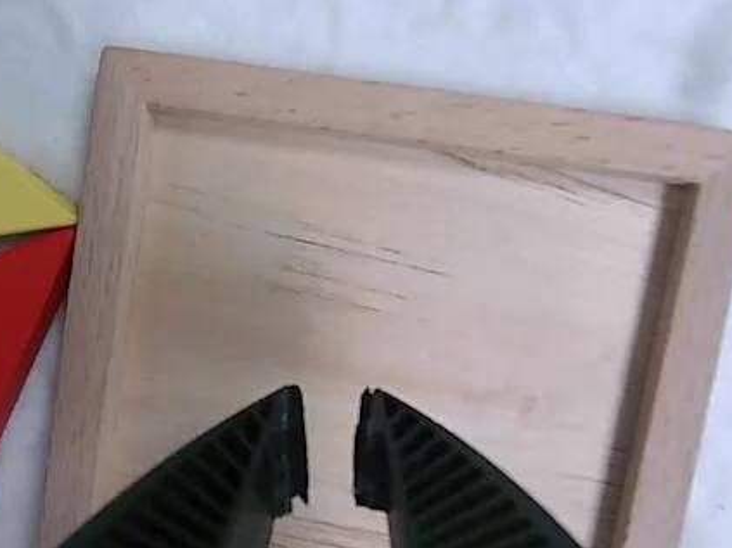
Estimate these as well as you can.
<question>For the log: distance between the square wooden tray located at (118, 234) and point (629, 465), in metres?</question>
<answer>Around 0.110 m.</answer>
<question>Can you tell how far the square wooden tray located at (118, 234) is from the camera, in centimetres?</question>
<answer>The square wooden tray located at (118, 234) sits about 15.2 cm away.</answer>
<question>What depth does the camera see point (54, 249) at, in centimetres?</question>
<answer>About 15.2 cm.</answer>
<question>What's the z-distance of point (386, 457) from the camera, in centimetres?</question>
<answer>Roughly 11.4 cm.</answer>
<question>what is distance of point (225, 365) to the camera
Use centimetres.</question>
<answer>Point (225, 365) sits about 15.5 cm away.</answer>
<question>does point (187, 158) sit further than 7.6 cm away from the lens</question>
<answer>yes</answer>
